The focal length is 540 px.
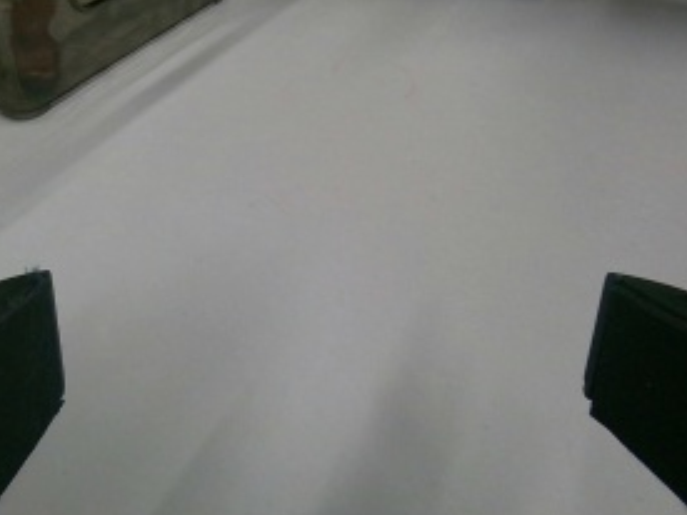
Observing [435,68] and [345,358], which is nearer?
[345,358]

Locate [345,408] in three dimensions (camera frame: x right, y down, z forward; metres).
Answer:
(0.000, 0.040, 0.145)

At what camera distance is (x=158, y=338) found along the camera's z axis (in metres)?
0.147

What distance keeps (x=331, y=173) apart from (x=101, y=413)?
4.70 inches

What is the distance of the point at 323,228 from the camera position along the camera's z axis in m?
0.188

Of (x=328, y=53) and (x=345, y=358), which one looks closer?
(x=345, y=358)

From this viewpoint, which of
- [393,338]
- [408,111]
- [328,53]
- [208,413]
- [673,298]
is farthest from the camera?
[328,53]

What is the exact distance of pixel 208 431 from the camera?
134 mm

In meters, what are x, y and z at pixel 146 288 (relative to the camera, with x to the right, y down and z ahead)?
(-0.059, 0.009, 0.157)

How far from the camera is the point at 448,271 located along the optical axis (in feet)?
0.610

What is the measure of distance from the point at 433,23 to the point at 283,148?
0.489 ft

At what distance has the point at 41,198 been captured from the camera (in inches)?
6.76

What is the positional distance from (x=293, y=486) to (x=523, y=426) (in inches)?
2.58

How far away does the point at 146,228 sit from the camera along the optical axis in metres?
0.173

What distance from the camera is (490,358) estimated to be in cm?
16.6

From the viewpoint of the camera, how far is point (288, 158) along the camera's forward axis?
0.209 m

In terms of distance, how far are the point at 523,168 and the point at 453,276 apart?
0.073 metres

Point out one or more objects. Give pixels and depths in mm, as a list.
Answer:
- white table (395,181): 212 mm
